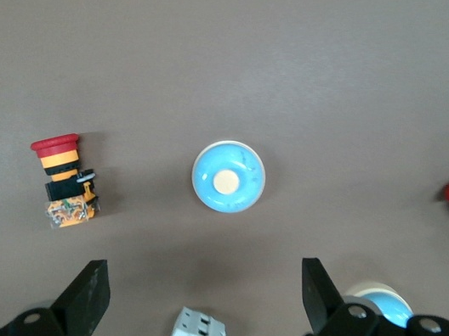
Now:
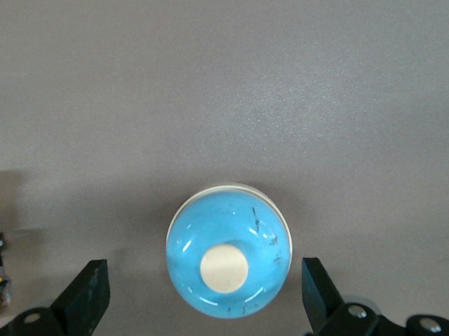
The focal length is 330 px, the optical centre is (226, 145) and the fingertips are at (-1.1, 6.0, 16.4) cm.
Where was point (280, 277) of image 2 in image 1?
[257, 189]
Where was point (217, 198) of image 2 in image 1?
[221, 147]
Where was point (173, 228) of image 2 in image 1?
[197, 164]
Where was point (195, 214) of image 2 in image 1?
[209, 156]
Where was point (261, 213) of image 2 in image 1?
[246, 154]
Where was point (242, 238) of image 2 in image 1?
[236, 167]
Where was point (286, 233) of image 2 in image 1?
[260, 167]
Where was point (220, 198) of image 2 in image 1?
[223, 147]
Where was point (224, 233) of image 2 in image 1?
[226, 164]
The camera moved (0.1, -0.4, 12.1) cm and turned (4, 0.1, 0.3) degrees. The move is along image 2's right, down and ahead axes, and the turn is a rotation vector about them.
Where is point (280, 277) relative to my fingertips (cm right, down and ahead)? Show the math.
Same point in image 1: (257, 189)
Lens distortion: small
With the camera's turn undone = (257, 189) rotated by (-4, -0.1, -0.3) degrees = (257, 213)
Parallax in y = 213 - 277 = -64 px
Pixels from centre = 213 - 145 = 68 px
Depth = (focal length · move down - pixels from centre · move ahead) / parallax = (330 · (-0.4) - 68 · 12.1) / (-64) = (-132 - 822.8) / (-64) = -954.8 / (-64) = 14.9 cm
Right of the camera = (x - centre x) · depth / focal length = (280 - 226) · 14.9 / 330 = 2.4 cm
Down from the camera = (y - centre y) · depth / focal length = (277 - 145) · 14.9 / 330 = 6.0 cm
From the fingertips = (right, down, depth) - fingertips = (2.4, 6.0, 14.9) - (-1.1, 6.0, 16.4) = (3.5, 0.0, -1.5) cm
If I closed now, would that point be between the fingertips? maybe
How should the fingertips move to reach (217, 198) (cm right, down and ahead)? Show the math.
Same point in image 1: (221, 147)
Lens distortion: small
With the camera's turn undone = (221, 147) rotated by (-4, -0.1, -0.3) degrees = (220, 170)
Parallax in y = 170 - 198 = -28 px
Pixels from centre = 170 - 145 = 25 px
Depth = (focal length · move down - pixels from centre · move ahead) / parallax = (330 · (-0.4) - 25 · 12.1) / (-28) = (-132 - 302.5) / (-28) = -434.5 / (-28) = 15.5 cm
Right of the camera = (x - centre x) · depth / focal length = (217 - 226) · 15.5 / 330 = -0.4 cm
Down from the camera = (y - centre y) · depth / focal length = (198 - 145) · 15.5 / 330 = 2.5 cm
From the fingertips = (right, down, depth) - fingertips = (-0.4, 2.5, 15.5) - (-1.1, 6.0, 16.4) = (0.7, -3.5, -0.9) cm
If I closed now, would that point be between the fingertips? no
